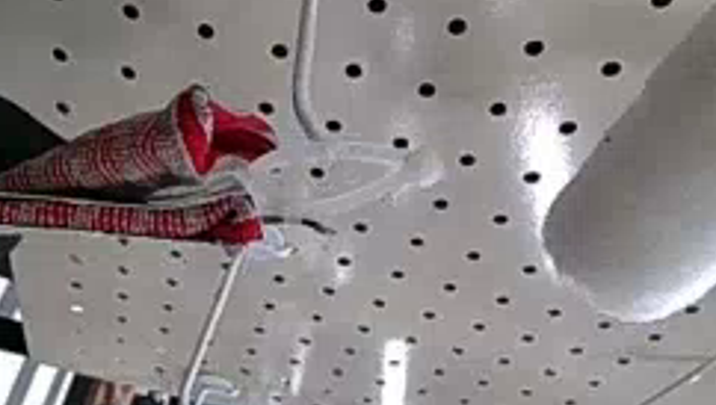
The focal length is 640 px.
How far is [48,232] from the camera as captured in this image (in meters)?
0.338

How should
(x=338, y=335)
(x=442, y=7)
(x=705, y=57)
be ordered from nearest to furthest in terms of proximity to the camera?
1. (x=705, y=57)
2. (x=442, y=7)
3. (x=338, y=335)

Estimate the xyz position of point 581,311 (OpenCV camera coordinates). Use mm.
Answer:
(116, 58, 353)

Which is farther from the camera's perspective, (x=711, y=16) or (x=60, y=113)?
(x=60, y=113)

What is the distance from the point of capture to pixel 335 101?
0.850 feet

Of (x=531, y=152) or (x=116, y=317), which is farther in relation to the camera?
(x=116, y=317)

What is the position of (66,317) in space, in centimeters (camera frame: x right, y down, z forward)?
(-19.4, 7.7, 40.5)

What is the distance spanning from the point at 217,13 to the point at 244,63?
2.3 centimetres

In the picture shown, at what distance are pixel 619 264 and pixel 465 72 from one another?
0.108 m

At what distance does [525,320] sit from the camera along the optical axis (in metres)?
0.363

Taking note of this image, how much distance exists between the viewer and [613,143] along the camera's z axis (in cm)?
15.6

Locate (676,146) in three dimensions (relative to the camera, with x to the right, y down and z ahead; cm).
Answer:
(6.4, -1.1, 13.9)

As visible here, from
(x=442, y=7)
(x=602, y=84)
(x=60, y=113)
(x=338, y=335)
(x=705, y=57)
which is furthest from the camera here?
(x=338, y=335)

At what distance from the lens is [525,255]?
0.322 metres

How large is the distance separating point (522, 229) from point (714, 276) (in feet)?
0.496

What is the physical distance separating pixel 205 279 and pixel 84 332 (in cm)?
12.4

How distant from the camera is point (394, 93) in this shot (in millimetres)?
254

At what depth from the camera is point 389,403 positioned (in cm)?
45.2

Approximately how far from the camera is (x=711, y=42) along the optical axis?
5.13 inches

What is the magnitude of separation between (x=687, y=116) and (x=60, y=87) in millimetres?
232

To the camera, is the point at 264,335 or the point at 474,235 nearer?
the point at 474,235

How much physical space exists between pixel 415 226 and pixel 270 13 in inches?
5.04

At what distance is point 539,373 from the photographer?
1.329ft
